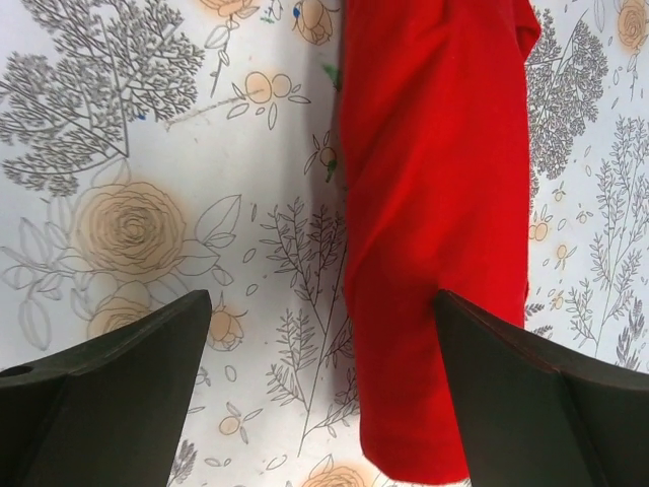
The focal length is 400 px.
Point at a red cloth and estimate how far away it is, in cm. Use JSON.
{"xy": [433, 109], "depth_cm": 14.2}
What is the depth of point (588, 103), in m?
0.240
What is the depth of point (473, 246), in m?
0.149
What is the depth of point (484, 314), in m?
0.117
